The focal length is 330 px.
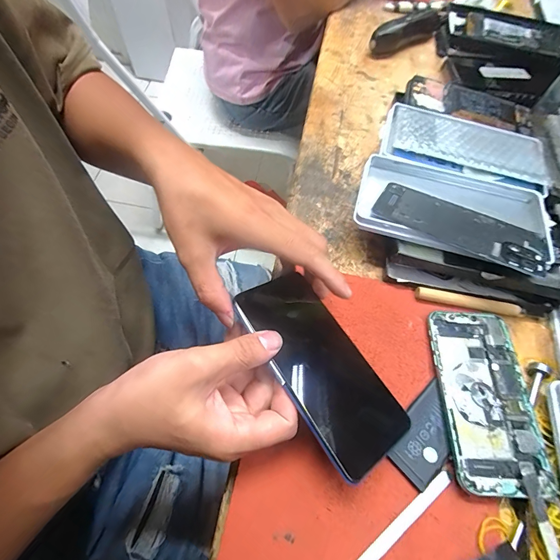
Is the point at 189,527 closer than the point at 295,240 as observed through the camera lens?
No

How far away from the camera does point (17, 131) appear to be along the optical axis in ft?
0.817

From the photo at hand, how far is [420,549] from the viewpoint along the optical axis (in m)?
0.243

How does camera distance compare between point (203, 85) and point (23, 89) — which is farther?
point (203, 85)

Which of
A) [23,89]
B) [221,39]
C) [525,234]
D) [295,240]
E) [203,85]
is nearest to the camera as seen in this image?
[295,240]

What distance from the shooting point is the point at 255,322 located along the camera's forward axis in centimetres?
26.5

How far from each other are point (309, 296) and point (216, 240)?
9.9 centimetres

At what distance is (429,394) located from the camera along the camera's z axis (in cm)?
29.0

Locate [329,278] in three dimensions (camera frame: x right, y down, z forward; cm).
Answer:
(3.6, -0.1, 24.9)

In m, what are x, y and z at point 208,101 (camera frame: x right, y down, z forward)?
(-0.206, -0.513, 0.962)

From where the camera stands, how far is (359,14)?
0.564 metres

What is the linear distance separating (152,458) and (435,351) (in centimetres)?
33.6

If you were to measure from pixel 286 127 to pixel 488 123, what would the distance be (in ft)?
1.587

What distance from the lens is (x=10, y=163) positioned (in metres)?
0.244

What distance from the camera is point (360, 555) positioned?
0.239 meters

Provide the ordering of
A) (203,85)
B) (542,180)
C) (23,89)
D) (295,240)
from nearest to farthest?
(295,240) → (23,89) → (542,180) → (203,85)

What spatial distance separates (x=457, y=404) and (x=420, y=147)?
26.2cm

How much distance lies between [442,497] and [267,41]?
2.456ft

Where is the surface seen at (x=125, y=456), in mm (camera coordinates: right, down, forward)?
(-177, 203, 384)

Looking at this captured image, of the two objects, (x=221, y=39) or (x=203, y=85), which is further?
(x=203, y=85)

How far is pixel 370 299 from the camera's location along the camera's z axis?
0.331 meters

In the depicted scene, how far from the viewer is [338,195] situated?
0.393 m

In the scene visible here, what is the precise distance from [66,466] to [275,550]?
153 mm
